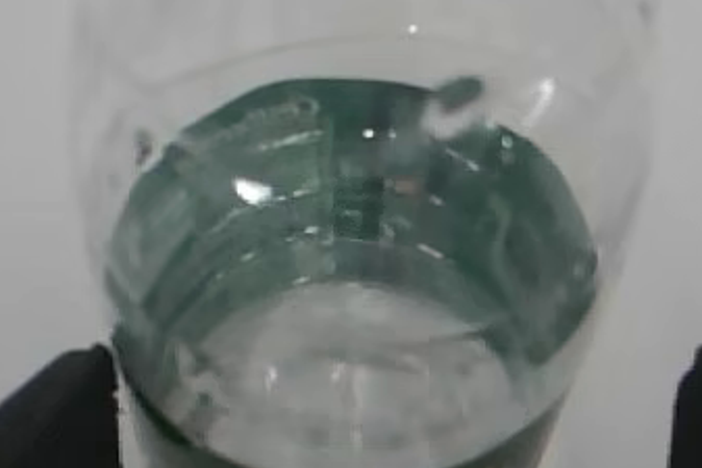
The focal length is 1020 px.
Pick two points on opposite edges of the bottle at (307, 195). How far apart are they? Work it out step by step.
Actual span ≈ 12.9 cm
Endpoints: (82, 195), (638, 195)
Span in the image = 638 − 82 = 556 px
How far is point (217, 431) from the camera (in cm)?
10.8
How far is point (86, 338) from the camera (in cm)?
20.8
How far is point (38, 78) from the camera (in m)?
0.258
